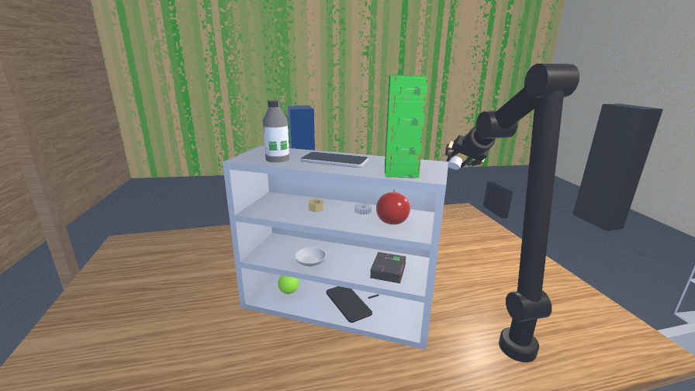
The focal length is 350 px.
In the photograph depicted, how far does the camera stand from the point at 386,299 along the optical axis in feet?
3.361

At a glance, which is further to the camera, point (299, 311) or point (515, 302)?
point (299, 311)

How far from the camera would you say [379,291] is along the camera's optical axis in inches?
33.34

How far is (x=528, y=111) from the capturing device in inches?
30.36

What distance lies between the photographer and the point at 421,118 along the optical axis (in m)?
0.701

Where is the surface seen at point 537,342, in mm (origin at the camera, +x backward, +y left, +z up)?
(-848, -464, -360)

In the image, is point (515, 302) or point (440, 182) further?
point (515, 302)

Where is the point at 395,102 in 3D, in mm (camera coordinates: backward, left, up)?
(-694, -95, 187)

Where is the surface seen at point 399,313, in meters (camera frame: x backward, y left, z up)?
(-0.968, -0.144, -0.328)

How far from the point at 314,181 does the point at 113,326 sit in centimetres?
66.5

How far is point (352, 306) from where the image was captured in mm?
978

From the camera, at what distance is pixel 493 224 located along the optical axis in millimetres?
1541

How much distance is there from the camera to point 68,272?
179.1 centimetres

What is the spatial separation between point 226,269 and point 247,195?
15.06 inches

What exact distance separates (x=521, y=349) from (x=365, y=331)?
37.6cm

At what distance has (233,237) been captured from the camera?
36.22 inches

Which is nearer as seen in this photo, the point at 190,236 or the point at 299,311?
the point at 299,311

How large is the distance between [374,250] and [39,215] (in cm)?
168.9

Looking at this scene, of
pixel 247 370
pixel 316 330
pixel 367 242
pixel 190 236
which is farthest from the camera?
pixel 190 236

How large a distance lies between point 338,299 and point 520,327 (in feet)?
1.555

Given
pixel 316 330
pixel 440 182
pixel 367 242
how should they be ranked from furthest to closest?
pixel 367 242 → pixel 316 330 → pixel 440 182

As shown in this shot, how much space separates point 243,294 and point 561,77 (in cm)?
92.9

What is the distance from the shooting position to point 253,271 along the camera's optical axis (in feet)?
3.341
